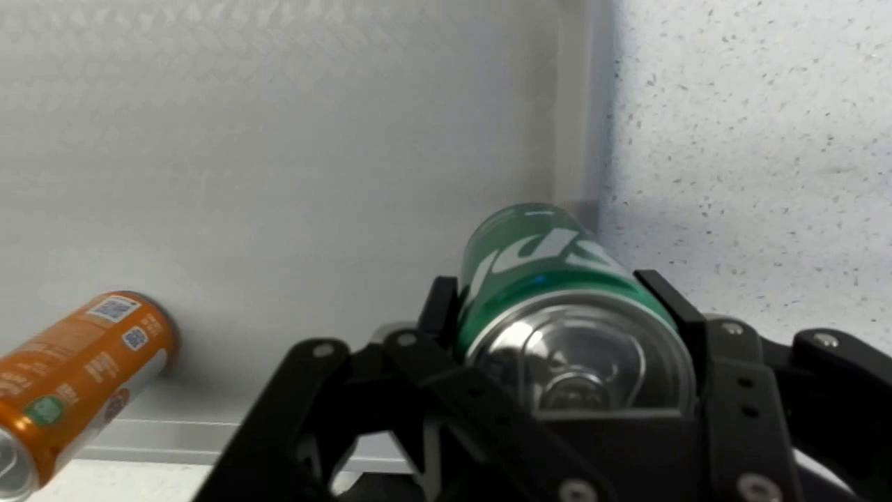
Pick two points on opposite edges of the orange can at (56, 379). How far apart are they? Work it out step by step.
Real size ~ 5.4 cm
Edge pixels: (22, 344), (102, 427)
Size in the image = sqrt((102 - 22)**2 + (427 - 344)**2) = 115 px
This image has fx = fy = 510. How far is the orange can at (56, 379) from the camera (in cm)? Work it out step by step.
Distance from the camera = focal length * real size / size in the image = 510 * 5.4 / 115 = 23.9 cm
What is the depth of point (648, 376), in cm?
12.3
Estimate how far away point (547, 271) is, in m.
0.128
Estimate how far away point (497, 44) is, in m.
0.236
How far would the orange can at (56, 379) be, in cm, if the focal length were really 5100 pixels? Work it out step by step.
Distance from the camera = focal length * real size / size in the image = 5100 * 5.4 / 115 = 239.5 cm
